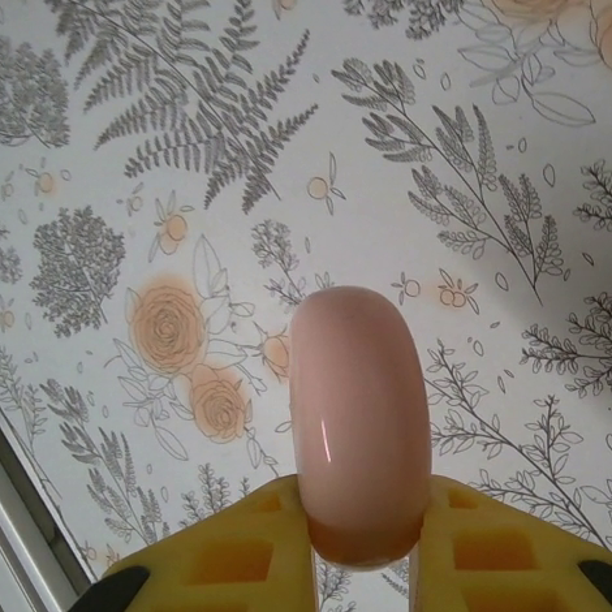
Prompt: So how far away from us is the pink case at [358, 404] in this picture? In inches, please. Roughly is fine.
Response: Its depth is about 3 in.

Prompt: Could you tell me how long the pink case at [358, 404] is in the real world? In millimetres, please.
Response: 44 mm, roughly.

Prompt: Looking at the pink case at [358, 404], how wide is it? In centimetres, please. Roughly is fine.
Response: Somewhere near 2 cm.

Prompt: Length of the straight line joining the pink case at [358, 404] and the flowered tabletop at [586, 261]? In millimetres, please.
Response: I get 118 mm.

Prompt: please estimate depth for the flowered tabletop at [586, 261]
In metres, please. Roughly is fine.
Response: The camera is 0.16 m from the flowered tabletop at [586, 261].

